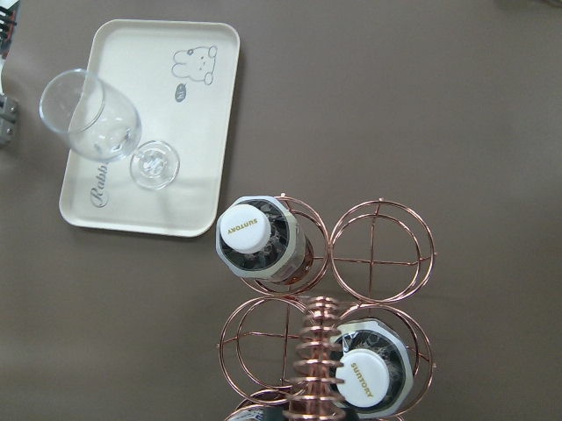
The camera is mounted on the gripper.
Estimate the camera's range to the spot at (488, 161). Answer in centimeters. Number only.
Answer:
54.0
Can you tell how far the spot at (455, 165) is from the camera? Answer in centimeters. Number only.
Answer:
54.3
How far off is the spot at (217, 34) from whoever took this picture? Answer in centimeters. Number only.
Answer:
61.0
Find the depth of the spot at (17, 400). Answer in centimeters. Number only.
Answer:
54.4
